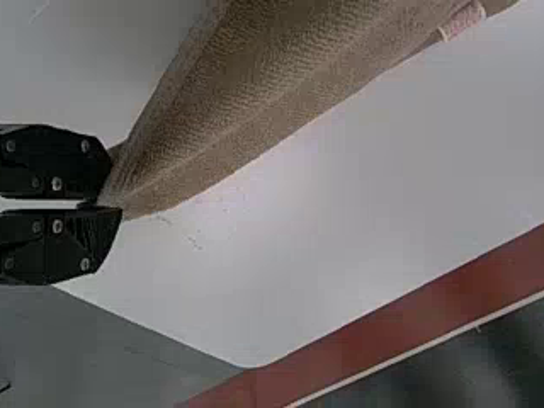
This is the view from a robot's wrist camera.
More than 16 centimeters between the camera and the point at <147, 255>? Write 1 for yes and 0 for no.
1
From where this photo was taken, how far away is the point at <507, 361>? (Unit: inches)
128.3
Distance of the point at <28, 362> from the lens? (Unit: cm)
183.7
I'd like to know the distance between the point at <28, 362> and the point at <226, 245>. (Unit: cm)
208.4
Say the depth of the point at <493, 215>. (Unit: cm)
42.0
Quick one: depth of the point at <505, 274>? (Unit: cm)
227.0
